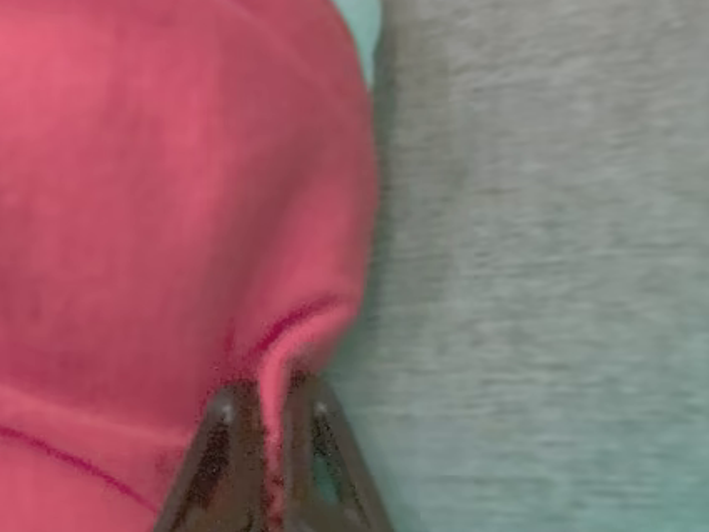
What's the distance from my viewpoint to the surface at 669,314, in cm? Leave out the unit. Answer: 10.0
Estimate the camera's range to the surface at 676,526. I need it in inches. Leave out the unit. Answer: 3.5
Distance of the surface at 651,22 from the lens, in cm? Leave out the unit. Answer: 12.1
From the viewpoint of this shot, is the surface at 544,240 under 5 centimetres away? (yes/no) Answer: No.
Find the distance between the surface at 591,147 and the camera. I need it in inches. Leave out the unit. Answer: 4.5
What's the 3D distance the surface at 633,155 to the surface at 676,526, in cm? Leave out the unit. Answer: 4.7
